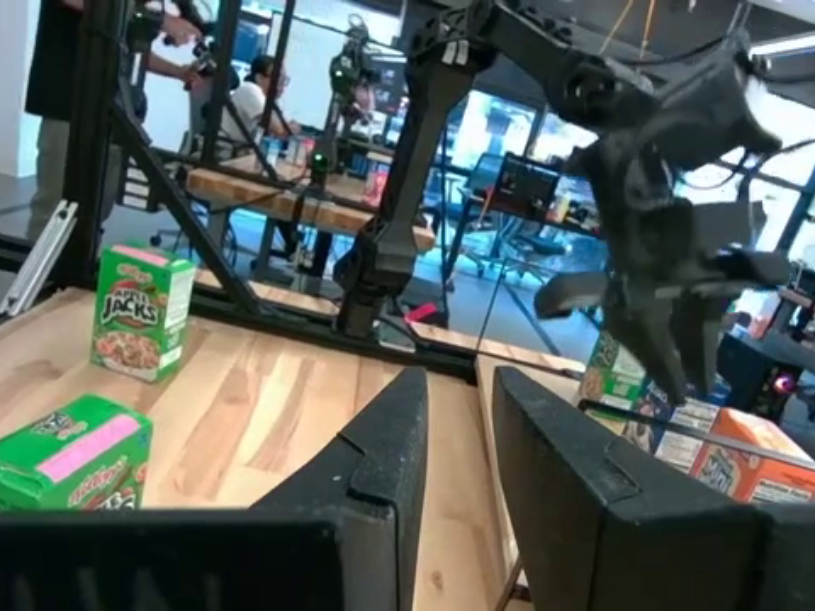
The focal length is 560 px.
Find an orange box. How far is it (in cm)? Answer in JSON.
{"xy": [753, 477], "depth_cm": 37.0}
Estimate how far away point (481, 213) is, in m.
3.760
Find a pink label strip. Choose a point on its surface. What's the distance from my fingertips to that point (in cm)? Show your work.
Where the fingertips would meet: pixel (474, 396), depth ≈ 10.9 cm
Pink label strip: pixel (104, 438), depth ≈ 26.4 cm
Ahead = object depth - fingertip depth = 26.4 - 10.9 = 15.5 cm
Right of the fingertips ≈ -16.2 cm
Down from the fingertips ≈ 4.7 cm
Distance = √(ahead² + right² + down²) = √(15.5² + (-16.2)² + 4.7²) = 22.9 cm
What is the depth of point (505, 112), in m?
4.066
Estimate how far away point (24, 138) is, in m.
3.503
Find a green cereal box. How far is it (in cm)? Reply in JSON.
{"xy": [67, 464], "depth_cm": 24.1}
